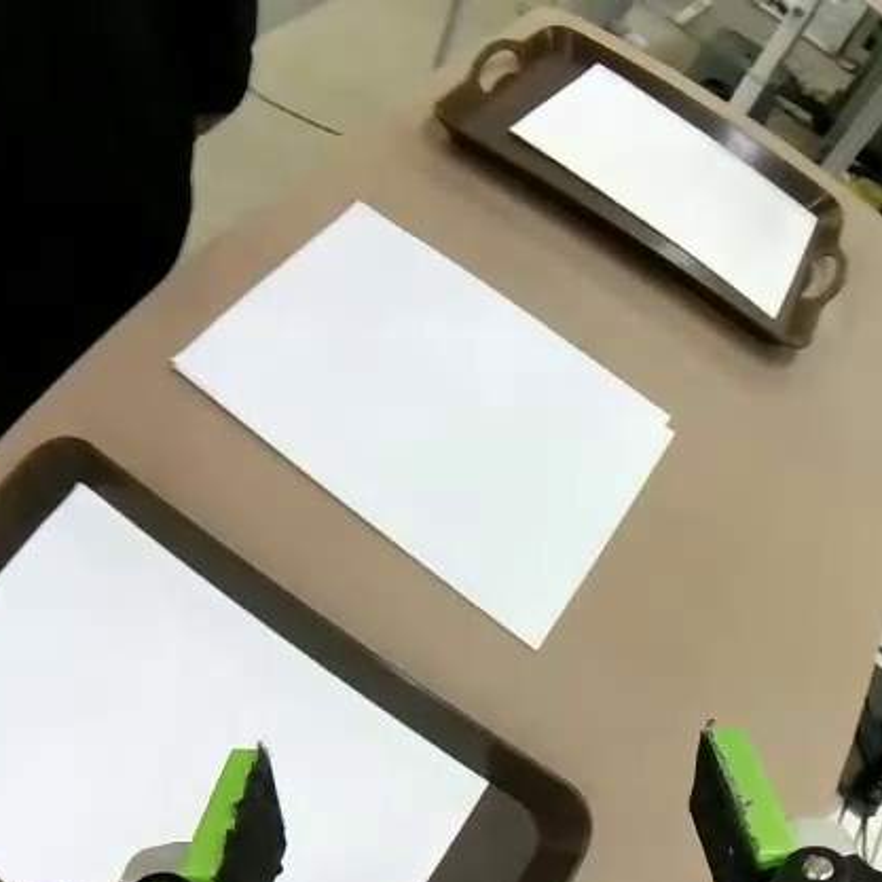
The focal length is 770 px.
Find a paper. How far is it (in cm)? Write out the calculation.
Location: (419, 396)
Endpoints: (262, 281), (608, 536)
Apparent span = √((608 − 262)² + (536 − 281)²) = 430 px
Physical span ≈ 29.9 cm
Depth = focal length × physical span / apparent span = 770 × 29.9 / 430 = 53.5 cm
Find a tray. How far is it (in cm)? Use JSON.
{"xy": [515, 75], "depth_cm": 68.8}
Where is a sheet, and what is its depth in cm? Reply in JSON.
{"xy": [603, 127], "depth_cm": 69.0}
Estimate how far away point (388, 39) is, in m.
2.047
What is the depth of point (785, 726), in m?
0.489
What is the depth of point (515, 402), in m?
0.529
